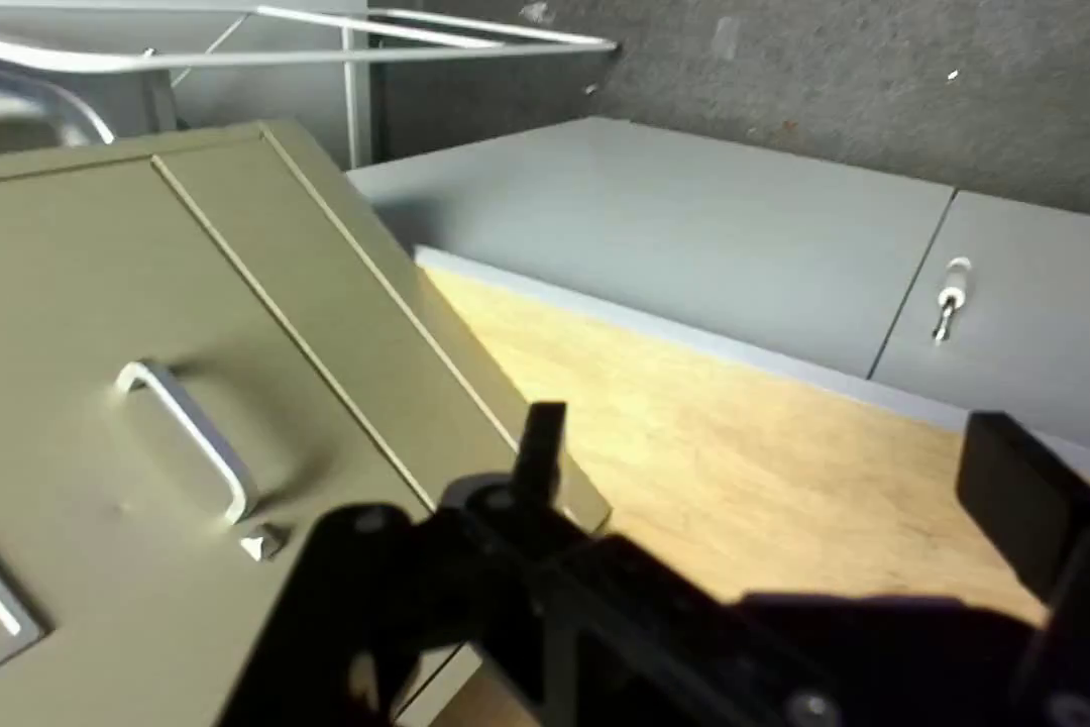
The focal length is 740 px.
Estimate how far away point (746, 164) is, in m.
1.096
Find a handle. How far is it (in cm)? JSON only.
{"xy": [144, 372], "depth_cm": 36.8}
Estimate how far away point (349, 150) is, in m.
1.558
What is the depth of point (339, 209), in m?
0.542
